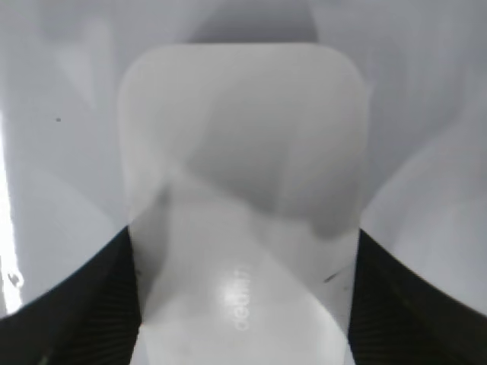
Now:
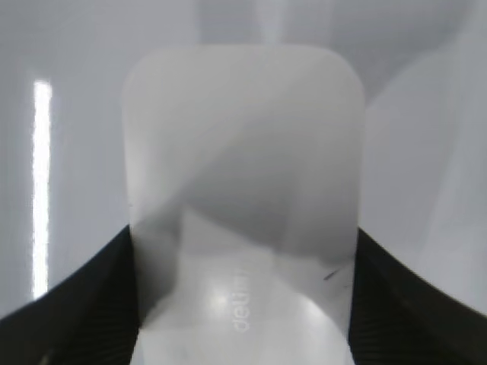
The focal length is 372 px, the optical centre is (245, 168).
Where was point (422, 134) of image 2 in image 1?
[358, 68]
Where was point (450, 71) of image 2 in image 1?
out of view
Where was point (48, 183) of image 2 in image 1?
out of view
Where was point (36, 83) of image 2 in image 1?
out of view
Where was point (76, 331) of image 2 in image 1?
on the gripper
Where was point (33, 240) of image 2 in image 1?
out of view
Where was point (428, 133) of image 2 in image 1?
[367, 67]
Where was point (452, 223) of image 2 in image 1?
[399, 194]
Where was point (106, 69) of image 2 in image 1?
out of view
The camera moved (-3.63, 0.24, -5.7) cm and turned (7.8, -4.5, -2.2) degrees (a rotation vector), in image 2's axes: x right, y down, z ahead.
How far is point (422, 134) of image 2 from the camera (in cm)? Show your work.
Same point in image 1: (358, 68)
Lens distortion: small
Corrected for the turn = (358, 68) rotated by (-7.8, 4.5, 2.2) degrees = (390, 124)
Shift in x = 390 - 422 = -32 px
Pixels from centre = 390 - 245 = 145 px
Depth = (focal length * move right - pixels from centre * move ahead) / shift = (372 * (-3.63) - 145 * (-5.7)) / (-32) = (-1350.36 - (-826.5)) / (-32) = -523.86 / (-32) = 16.4 cm
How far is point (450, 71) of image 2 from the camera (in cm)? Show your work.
Same point in image 1: out of view, so can't triangulate
Estimated depth ~ 16.1 cm
